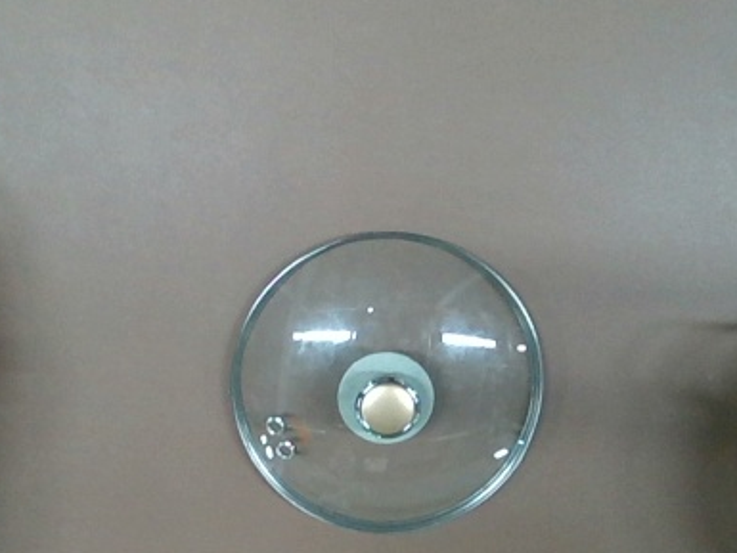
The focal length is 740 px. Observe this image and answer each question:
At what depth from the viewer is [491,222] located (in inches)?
22.77

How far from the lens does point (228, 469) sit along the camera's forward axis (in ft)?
1.928

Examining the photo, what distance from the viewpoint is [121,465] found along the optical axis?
58.4cm

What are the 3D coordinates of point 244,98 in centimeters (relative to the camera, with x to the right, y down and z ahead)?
(-9.4, -13.3, 56.2)

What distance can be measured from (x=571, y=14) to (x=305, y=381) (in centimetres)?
33.4

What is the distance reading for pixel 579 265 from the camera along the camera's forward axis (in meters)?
0.584

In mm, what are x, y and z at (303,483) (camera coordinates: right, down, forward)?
(-53, 168, 589)

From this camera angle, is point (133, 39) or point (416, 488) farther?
point (416, 488)

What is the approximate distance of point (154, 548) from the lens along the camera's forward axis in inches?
23.28

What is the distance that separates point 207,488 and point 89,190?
0.845 ft

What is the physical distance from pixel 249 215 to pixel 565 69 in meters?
0.255

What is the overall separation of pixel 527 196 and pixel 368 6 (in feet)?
0.598

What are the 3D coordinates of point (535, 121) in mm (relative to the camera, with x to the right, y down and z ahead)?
(121, -113, 573)

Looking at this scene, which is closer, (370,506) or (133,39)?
(133,39)

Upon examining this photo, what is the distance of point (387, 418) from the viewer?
52.8 centimetres

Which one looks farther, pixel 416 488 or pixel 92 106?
pixel 416 488

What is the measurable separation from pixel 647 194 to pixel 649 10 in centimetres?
13.0

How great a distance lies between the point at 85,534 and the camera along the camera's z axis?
1.928 feet

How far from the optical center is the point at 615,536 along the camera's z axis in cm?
60.5

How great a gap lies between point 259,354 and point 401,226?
14.8 cm

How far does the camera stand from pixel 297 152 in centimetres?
56.7
